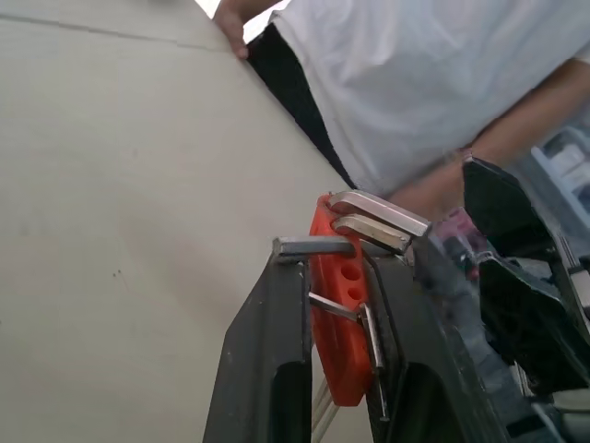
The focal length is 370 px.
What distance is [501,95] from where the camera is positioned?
0.513 metres

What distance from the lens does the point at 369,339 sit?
7.0 cm

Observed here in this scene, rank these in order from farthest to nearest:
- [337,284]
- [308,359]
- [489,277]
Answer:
[489,277] → [337,284] → [308,359]

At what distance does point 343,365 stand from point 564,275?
0.138 meters

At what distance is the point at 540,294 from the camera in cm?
12.9

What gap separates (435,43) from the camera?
0.478 m

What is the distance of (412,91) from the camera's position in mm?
510

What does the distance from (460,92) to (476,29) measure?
0.262ft

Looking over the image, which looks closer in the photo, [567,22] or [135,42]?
[135,42]

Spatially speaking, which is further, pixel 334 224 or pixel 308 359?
pixel 334 224

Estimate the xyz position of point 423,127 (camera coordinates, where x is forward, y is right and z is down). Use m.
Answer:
(0.537, 0.189, -0.144)

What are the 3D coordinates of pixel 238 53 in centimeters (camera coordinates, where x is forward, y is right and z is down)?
(51.5, -8.2, -24.5)

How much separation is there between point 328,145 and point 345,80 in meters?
0.100

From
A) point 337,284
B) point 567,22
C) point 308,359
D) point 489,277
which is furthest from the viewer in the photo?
point 567,22

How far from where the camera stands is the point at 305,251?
0.270ft

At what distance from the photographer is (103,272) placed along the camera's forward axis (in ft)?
0.469

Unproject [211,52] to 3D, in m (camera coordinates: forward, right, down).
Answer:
(0.438, -0.102, -0.209)

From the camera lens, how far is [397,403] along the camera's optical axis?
6.3 centimetres

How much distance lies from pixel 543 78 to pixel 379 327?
59.3 centimetres

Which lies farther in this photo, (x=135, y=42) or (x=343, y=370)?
(x=135, y=42)

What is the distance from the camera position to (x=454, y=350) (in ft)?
0.203

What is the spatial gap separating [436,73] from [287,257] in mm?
503

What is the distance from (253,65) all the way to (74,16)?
345 millimetres
